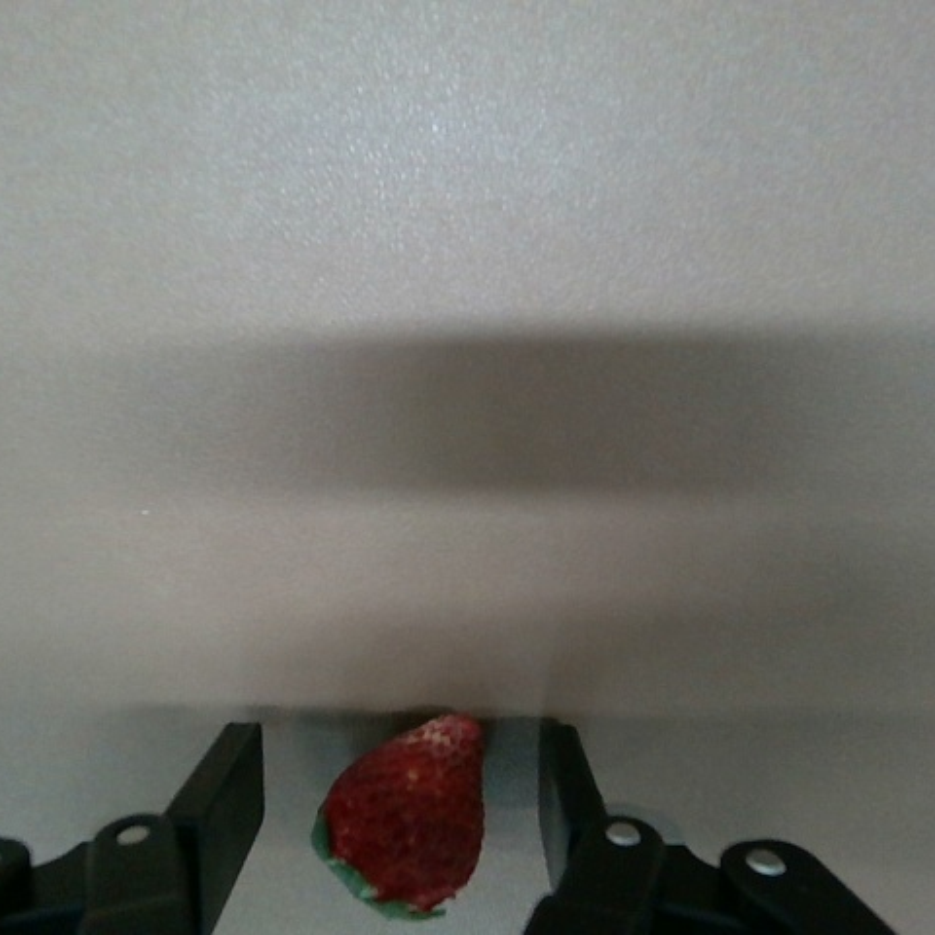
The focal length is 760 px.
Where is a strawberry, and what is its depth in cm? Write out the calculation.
Location: (398, 822)
Edges: (320, 816), (482, 816)
Size in the image = 482 - 320 = 162 px
True size ~ 2.9 cm
Distance = focal length * true size / size in the image = 760 * 2.9 / 162 = 13.6 cm
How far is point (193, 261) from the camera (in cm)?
13.1
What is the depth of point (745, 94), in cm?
11.6
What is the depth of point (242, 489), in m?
0.141
